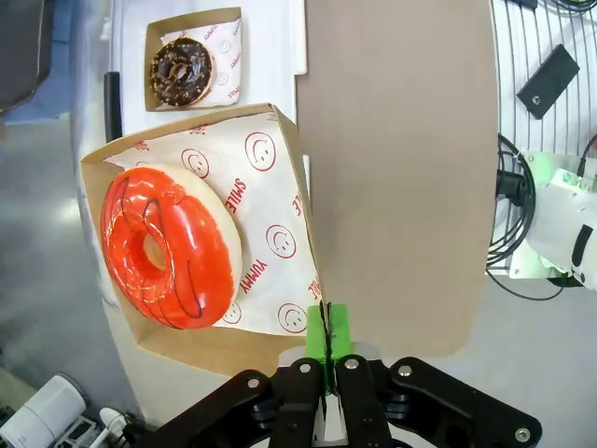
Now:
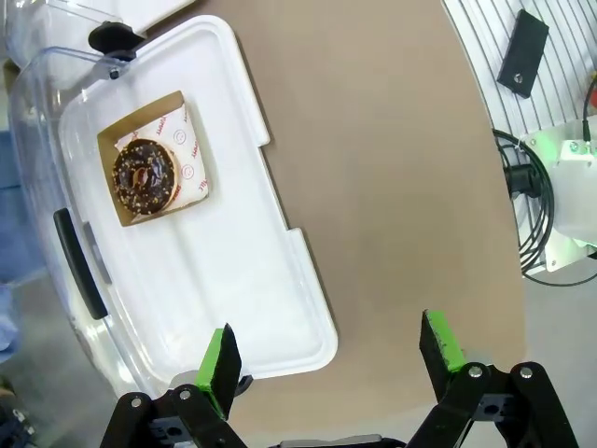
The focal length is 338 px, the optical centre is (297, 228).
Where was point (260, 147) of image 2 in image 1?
[295, 76]
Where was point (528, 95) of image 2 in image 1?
[540, 118]
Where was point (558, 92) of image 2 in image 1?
[568, 126]
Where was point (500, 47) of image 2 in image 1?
[530, 68]
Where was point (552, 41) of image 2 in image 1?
[578, 82]
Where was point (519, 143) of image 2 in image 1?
[518, 154]
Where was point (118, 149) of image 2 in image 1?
[163, 42]
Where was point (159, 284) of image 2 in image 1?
hidden
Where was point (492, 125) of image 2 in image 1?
[500, 130]
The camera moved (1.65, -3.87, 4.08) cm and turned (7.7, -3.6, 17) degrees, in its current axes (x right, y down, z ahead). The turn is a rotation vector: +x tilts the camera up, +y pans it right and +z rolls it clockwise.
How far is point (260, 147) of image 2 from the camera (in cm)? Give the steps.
Same point in image 1: (295, 76)
Lens distortion: too large to triangulate
Depth ≈ 36.4 cm
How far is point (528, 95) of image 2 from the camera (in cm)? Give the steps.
Same point in image 1: (540, 118)
Lens distortion: too large to triangulate
Depth ≈ 41.2 cm
